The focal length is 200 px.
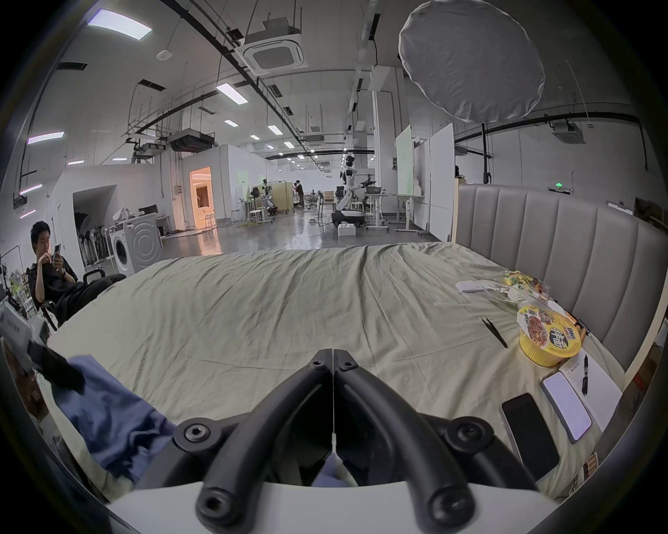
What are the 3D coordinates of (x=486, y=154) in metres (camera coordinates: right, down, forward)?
(1.088, -0.809, 0.982)

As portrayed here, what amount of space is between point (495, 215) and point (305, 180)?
7.067 meters

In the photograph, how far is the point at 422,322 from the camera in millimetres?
416

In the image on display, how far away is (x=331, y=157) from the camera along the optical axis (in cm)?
658.2

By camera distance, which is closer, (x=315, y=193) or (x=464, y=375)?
(x=464, y=375)

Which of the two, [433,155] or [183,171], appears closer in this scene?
[433,155]

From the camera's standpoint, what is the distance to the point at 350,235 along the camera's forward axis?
11.413ft

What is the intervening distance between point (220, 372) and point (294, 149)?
8.100 meters

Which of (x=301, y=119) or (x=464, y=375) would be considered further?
(x=301, y=119)

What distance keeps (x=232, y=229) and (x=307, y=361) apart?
5873 millimetres

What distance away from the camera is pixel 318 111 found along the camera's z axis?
615.7 cm

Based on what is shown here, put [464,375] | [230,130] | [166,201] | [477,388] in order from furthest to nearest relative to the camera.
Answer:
[230,130] > [166,201] > [464,375] > [477,388]

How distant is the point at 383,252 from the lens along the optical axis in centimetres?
89.6

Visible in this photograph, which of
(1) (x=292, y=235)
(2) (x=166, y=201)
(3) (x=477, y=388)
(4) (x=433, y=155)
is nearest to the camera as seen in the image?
(3) (x=477, y=388)

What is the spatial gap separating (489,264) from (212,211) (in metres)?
8.033

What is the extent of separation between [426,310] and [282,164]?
25.351 feet

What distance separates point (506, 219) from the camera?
0.595m

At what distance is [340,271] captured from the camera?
716mm

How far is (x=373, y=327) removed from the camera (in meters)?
0.419

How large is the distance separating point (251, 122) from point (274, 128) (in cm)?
113.0

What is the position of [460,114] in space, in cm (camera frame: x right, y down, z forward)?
(74.6, -90.7, 77.5)

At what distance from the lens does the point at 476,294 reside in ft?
1.627

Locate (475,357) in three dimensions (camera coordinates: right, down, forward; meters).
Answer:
(0.273, 0.175, 0.293)
